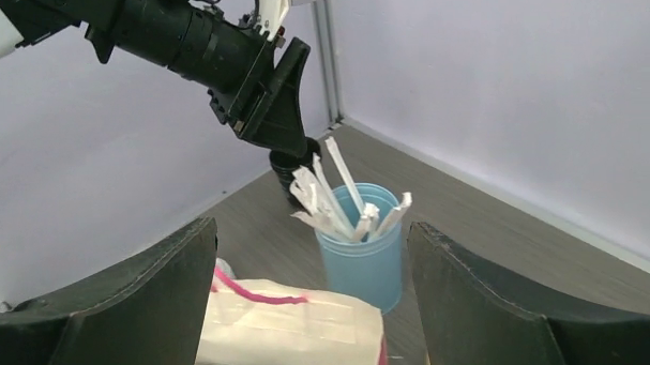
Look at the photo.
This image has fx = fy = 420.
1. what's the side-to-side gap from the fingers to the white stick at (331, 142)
Right by 19 mm.
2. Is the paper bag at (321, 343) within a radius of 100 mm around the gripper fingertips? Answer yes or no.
No.
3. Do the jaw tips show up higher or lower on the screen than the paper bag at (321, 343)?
Higher.
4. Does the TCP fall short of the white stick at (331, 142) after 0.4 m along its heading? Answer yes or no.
No.
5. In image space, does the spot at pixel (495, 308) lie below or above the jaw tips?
Below.
